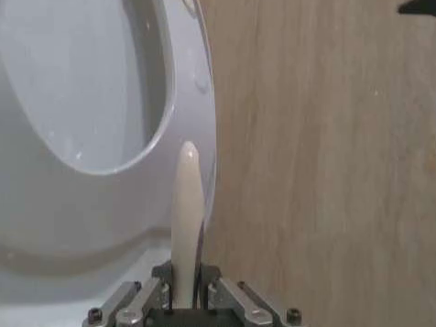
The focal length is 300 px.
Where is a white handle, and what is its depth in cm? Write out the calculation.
Pixel: (186, 223)
Edge pixels: (171, 225), (203, 225)
Size in the image = 203 - 171 = 32 px
Physical size ≈ 2.1 cm
Distance = focal length × physical size / size in the image = 300 × 2.1 / 32 = 19.7 cm
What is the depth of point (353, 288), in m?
0.560
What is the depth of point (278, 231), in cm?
67.1
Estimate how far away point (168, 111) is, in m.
0.356
